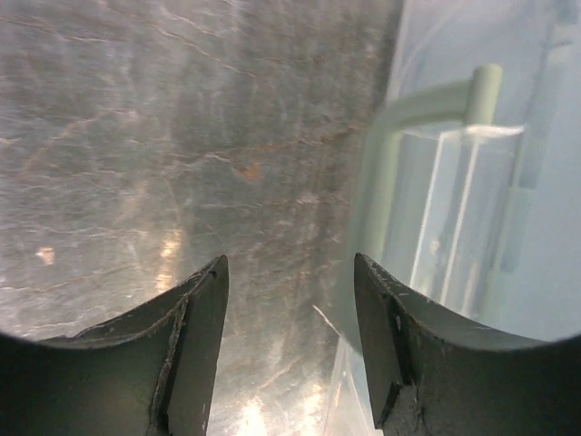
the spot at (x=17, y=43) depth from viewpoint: 158mm
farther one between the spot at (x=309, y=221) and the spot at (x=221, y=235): the spot at (x=309, y=221)
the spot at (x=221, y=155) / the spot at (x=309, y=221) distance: 93mm
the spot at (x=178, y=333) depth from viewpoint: 85mm
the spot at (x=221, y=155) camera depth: 228mm
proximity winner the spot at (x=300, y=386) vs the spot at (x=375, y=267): the spot at (x=375, y=267)
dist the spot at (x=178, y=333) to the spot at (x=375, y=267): 73mm
